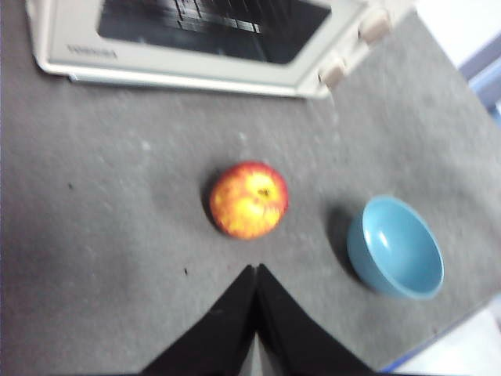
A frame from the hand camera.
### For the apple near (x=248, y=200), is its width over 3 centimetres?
yep

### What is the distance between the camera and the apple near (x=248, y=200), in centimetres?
31.6

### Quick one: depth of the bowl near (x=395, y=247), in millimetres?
459

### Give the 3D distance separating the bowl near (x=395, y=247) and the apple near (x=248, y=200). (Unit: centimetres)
24.4

